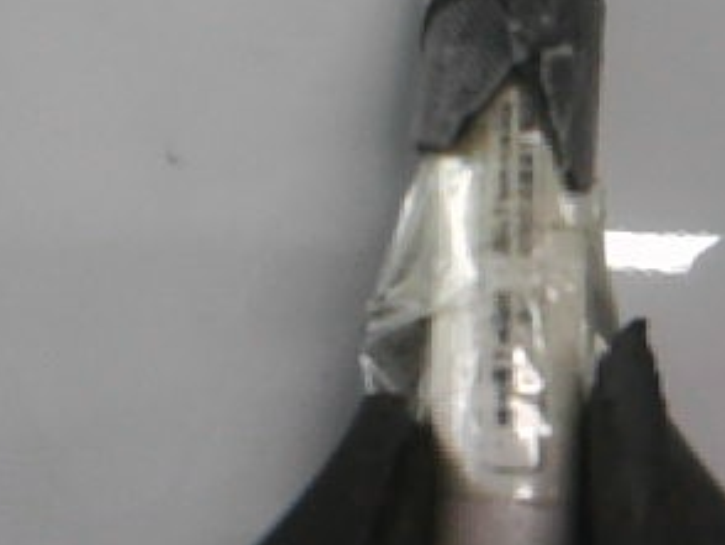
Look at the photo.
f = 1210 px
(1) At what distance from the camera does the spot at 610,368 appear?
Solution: about 4.5 in
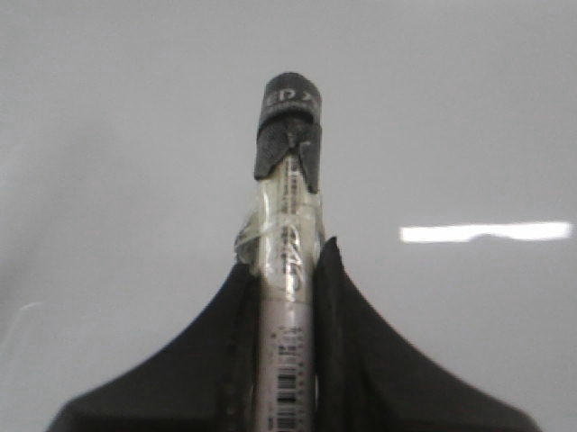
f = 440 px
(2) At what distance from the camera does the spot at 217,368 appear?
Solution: about 2.7 in
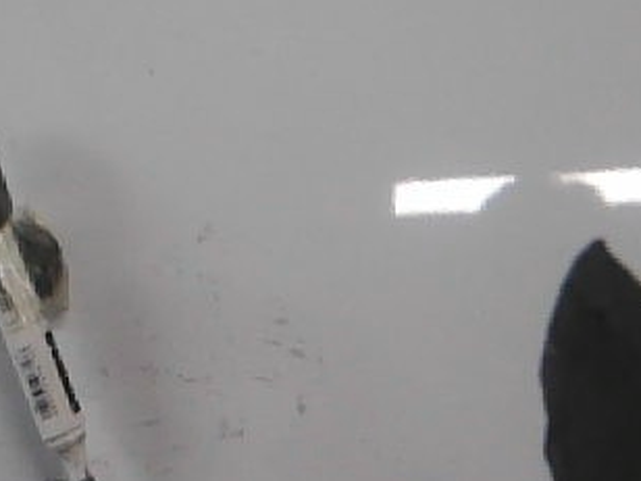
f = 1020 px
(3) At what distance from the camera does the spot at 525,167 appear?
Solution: about 14.3 in
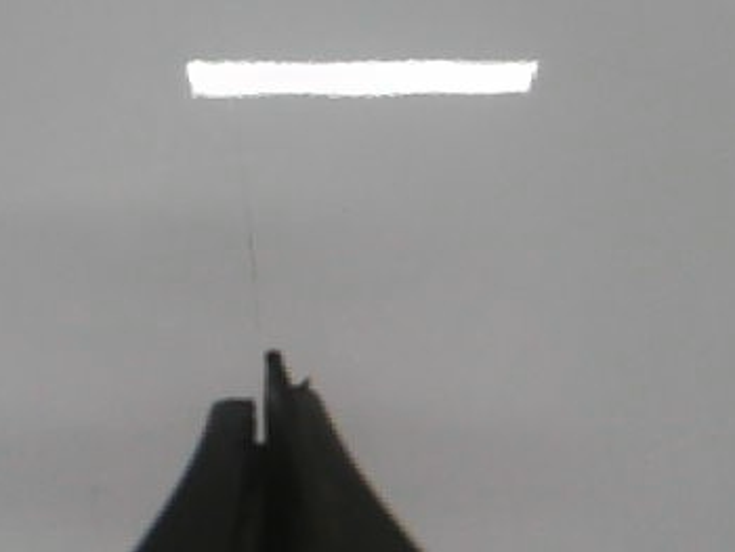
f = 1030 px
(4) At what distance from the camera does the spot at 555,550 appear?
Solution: about 13.0 in
